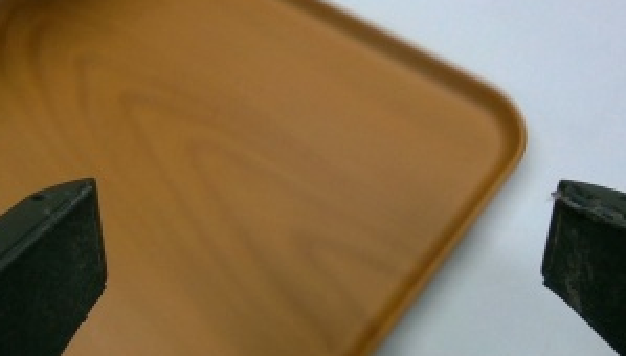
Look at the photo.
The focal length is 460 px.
* **d(the spot at pixel (576,273), the spot at pixel (304,235)) (m):** 0.141
* **depth to the spot at pixel (576,273) (m):** 0.088
* **which farther the spot at pixel (78,302) vs the spot at pixel (269,258):** spot at pixel (269,258)
* **foreground pick, the spot at pixel (430,233) vs the spot at pixel (530,11):** spot at pixel (430,233)
* **the spot at pixel (281,323) camera distance (m):** 0.200
* **depth at the spot at pixel (304,235) (m):** 0.219
